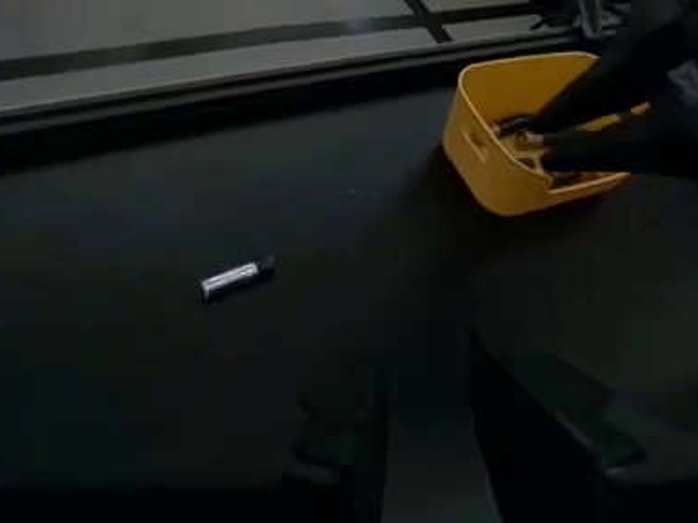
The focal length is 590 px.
the spot at (620, 207) depth from viewpoint = 18 inches
the spot at (140, 304) depth from viewpoint = 12 inches
the spot at (675, 360) depth from viewpoint = 15 inches
the spot at (279, 80) depth from viewpoint = 16 inches
the spot at (239, 424) depth from viewpoint = 12 inches
